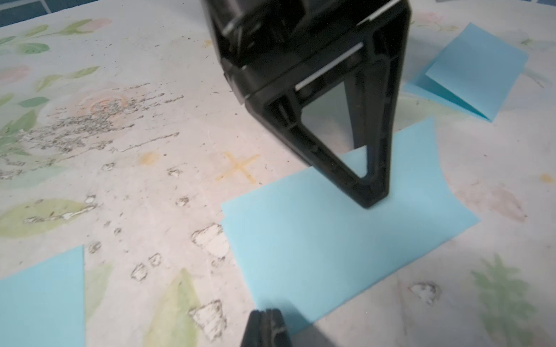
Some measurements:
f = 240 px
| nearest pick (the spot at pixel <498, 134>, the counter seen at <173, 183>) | The counter seen at <173, 183>. |
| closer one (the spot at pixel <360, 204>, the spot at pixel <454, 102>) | The spot at pixel <360, 204>. |
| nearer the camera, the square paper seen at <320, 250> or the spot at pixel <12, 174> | The square paper seen at <320, 250>. |
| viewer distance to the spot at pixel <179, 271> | 10.9 cm. |
